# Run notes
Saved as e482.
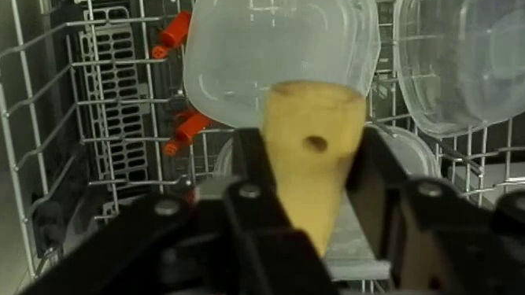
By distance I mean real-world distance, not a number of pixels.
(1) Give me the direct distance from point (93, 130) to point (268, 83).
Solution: Around 8.3 inches
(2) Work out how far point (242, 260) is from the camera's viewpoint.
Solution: Around 4.1 inches
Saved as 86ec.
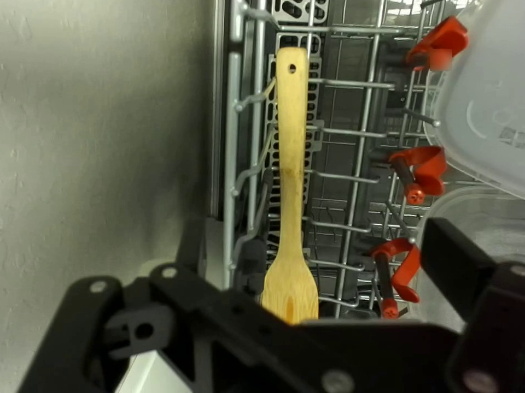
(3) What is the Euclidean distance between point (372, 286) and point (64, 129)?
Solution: Around 11.4 inches
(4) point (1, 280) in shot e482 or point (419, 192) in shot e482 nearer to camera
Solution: Point (419, 192) in shot e482
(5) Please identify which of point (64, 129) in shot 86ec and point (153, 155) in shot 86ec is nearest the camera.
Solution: Point (64, 129) in shot 86ec
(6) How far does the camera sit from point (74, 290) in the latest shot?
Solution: Around 4.1 inches
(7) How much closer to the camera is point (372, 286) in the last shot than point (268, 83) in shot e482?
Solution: 4.2 inches
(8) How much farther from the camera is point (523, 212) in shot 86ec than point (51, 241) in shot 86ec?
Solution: Around 1.9 inches
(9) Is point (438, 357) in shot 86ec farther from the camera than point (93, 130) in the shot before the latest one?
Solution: No
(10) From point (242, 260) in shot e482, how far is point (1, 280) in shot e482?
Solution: Around 25.7 inches
